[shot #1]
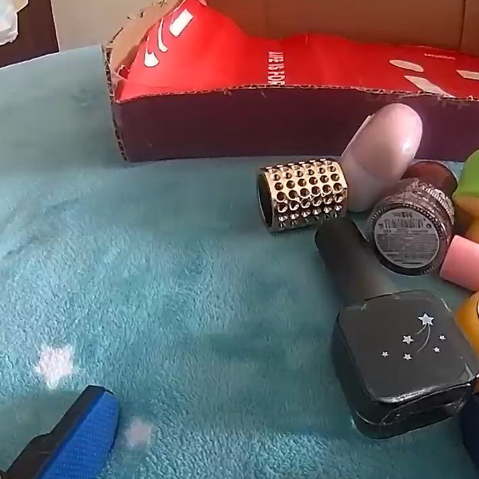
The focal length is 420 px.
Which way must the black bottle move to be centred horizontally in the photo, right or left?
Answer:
left
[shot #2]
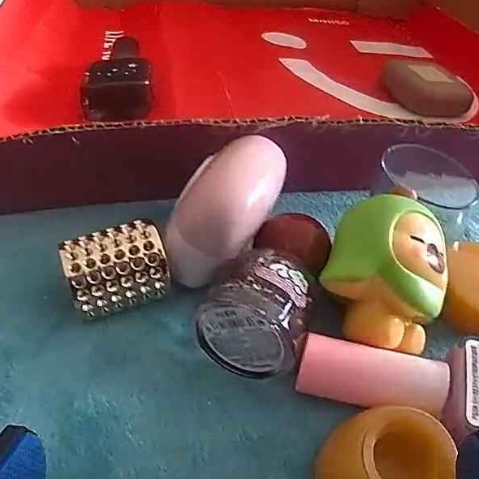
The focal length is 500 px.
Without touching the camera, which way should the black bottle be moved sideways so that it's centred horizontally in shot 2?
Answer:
right
